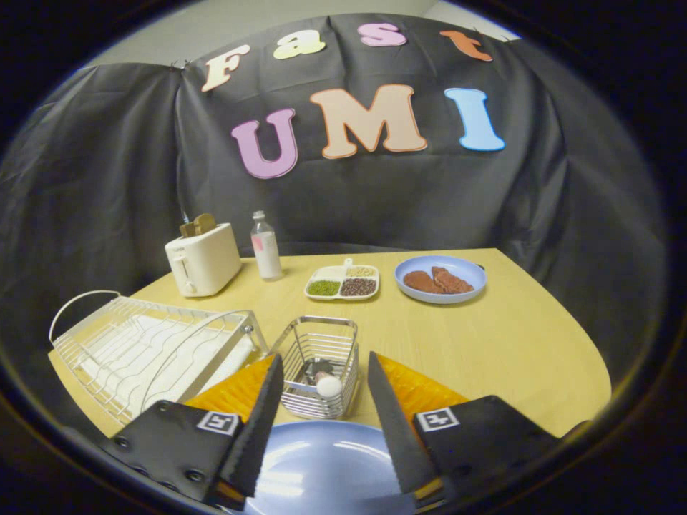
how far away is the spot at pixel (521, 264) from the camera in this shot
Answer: 28.1 inches
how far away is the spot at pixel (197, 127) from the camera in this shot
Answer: 29.0 inches
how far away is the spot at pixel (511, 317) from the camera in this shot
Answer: 12.8 inches
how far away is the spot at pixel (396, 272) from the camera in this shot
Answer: 19.6 inches
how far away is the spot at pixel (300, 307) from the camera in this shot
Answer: 17.8 inches
